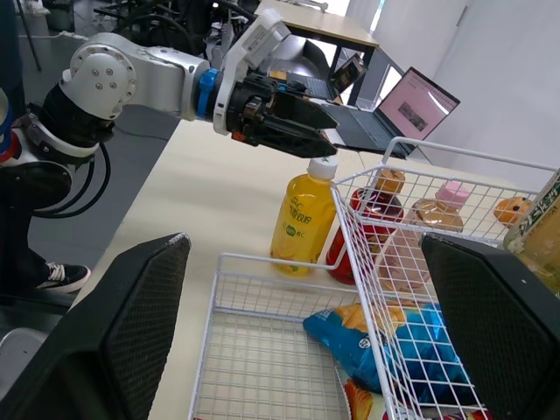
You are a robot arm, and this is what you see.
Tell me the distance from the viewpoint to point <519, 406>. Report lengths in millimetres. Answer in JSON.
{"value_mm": 65}

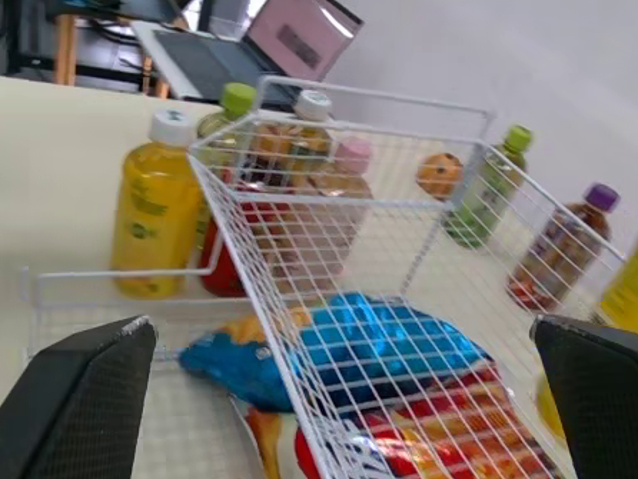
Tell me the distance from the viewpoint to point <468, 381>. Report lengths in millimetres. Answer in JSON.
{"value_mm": 370}

